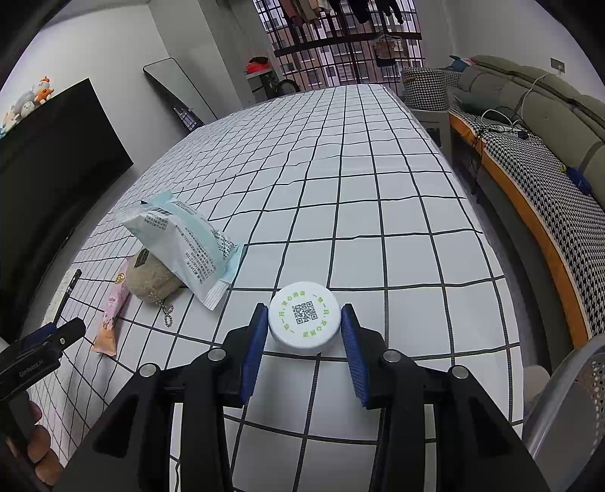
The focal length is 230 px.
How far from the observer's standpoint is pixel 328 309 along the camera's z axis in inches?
4.65

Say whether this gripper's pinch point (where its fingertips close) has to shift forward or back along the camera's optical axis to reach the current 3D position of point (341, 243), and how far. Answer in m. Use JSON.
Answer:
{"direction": "forward", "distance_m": 0.048}

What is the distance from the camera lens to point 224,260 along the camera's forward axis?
0.612 ft

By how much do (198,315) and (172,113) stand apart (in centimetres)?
226.2

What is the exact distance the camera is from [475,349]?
0.318 feet

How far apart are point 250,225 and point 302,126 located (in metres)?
0.285

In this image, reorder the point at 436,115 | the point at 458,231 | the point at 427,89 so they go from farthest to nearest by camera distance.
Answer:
1. the point at 436,115
2. the point at 427,89
3. the point at 458,231

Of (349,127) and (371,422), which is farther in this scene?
(349,127)

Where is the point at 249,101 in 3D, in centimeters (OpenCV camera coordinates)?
(-55.6, -161.8, 195.5)

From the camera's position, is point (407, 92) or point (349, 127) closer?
point (349, 127)

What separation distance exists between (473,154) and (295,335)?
4.549ft

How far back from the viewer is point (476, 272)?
0.126 meters

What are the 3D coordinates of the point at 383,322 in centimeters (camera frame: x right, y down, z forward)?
(4.7, 3.8, 12.8)

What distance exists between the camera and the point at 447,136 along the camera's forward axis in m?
1.054

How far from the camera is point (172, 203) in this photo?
6.78 inches

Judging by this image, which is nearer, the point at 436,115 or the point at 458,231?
the point at 458,231

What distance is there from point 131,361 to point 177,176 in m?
0.412

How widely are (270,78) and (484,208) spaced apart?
2964 mm

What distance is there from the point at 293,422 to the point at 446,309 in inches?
4.33

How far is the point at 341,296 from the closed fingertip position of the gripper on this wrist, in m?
0.033

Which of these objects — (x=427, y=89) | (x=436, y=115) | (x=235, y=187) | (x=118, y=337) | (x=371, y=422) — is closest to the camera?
(x=371, y=422)

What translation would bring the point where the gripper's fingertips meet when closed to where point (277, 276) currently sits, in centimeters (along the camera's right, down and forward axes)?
(-2.1, -2.3, 4.5)

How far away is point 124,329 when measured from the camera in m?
0.182

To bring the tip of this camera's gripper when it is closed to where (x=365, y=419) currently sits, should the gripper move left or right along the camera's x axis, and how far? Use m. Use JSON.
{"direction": "right", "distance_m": 0.031}

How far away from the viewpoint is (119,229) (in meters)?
0.372

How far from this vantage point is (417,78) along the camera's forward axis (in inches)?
34.35

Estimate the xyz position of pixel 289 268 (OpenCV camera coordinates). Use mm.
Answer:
(-10, 7, 176)
